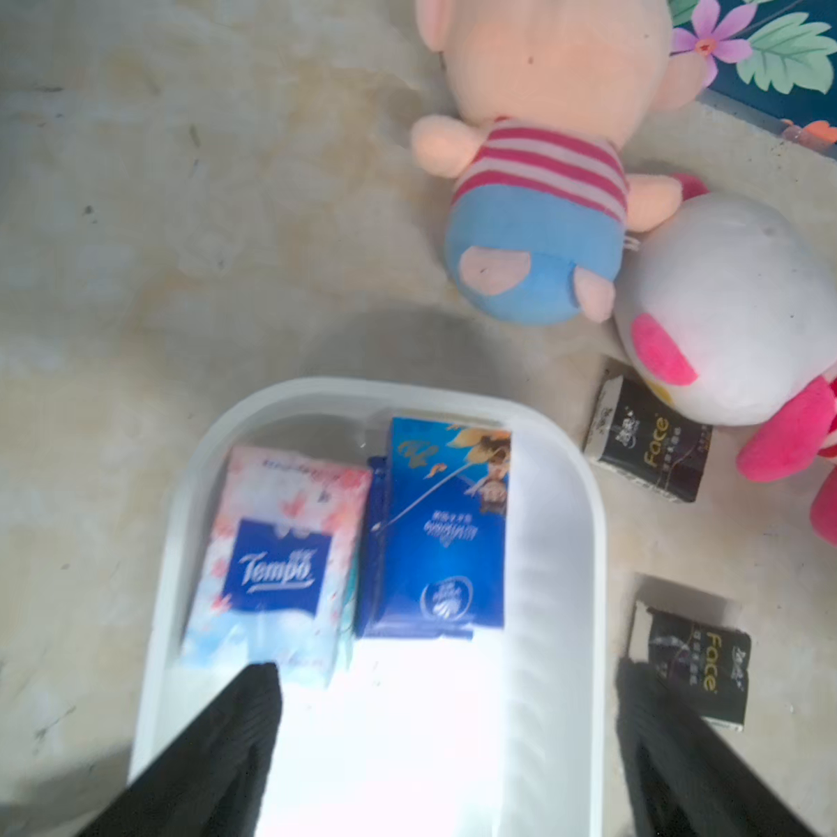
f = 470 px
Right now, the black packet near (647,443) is 19.2 centimetres from the gripper tips.
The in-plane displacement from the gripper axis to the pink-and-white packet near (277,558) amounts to 6.3 centimetres left and 2.5 centimetres down.
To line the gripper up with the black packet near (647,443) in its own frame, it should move 10.2 centimetres right and 3.6 centimetres down.
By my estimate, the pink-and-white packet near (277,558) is 16.3 centimetres from the camera.
